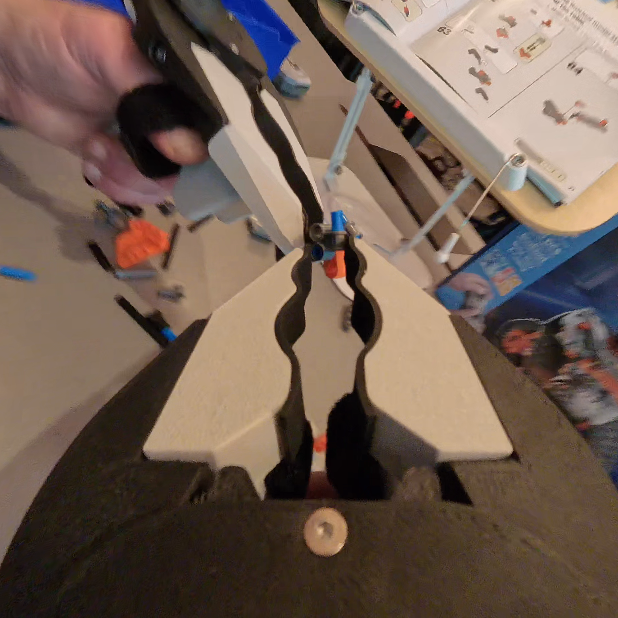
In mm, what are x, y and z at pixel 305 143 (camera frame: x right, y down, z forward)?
(-2, -236, 498)

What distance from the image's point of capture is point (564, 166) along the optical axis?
0.847 feet

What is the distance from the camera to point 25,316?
20.7 cm

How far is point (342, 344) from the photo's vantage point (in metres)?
0.31

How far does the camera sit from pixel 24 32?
0.16 metres

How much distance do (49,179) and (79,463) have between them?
270 mm

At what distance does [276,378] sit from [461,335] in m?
0.05

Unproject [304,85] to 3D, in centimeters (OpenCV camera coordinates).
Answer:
(-0.4, -35.9, 55.2)

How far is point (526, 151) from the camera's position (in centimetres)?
26.3

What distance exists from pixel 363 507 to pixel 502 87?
13.23 inches

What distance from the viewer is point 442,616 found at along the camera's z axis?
0.04 m

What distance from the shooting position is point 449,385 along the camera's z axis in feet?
0.25

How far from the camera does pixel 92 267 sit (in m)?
0.24

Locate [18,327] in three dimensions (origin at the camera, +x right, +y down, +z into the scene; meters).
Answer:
(-0.152, 0.008, 0.203)

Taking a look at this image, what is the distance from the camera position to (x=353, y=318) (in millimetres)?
114
